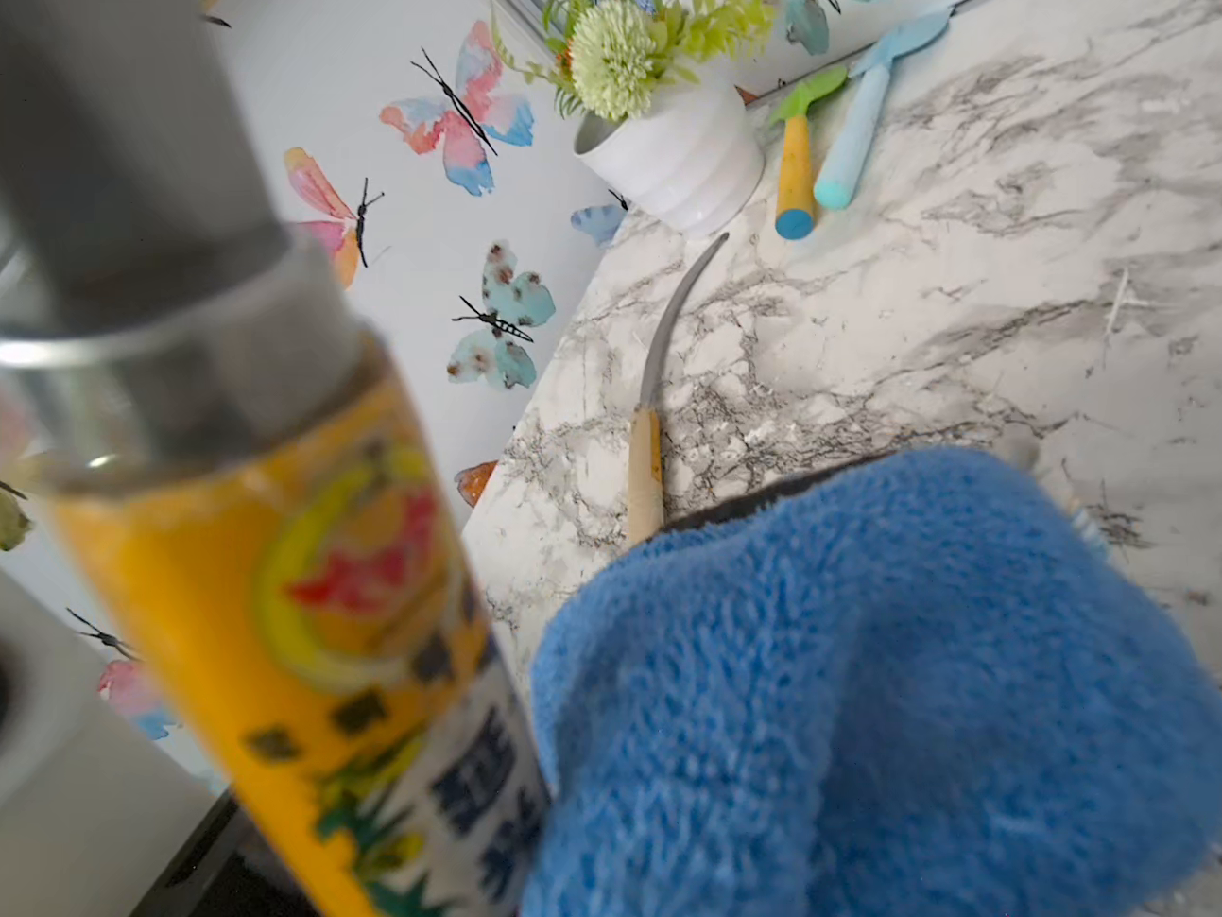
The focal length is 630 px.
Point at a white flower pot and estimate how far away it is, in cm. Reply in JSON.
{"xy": [684, 155], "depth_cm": 46.6}
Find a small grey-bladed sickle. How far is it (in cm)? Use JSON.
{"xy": [665, 328], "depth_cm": 51.1}
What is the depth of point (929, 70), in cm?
42.2
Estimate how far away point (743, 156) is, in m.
0.49
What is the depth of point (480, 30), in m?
0.63
